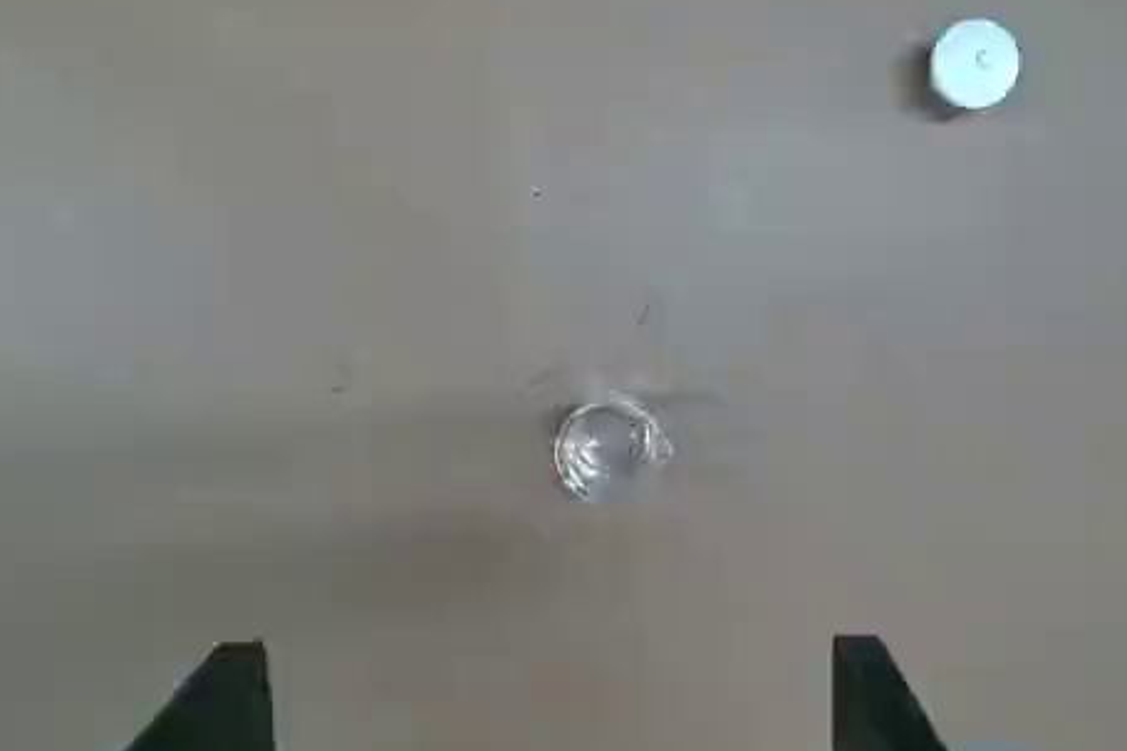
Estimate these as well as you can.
For a two-finger grasp, how wide is the item located at x=972, y=60? Tell me briefly.
Close to 54 mm.
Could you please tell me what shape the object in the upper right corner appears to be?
It appears round, like a circle.
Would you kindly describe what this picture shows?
A clear, shiny, rounded object and a round white object sit on a plain greyish surface, with two dark gripper fingers at the bottom edge.
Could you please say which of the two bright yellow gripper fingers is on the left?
Neither is yellow; both are dark.
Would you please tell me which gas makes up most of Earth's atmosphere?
Nitrogen
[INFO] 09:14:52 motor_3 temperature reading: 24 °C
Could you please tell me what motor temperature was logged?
The logged motor temperature was 24 °C.
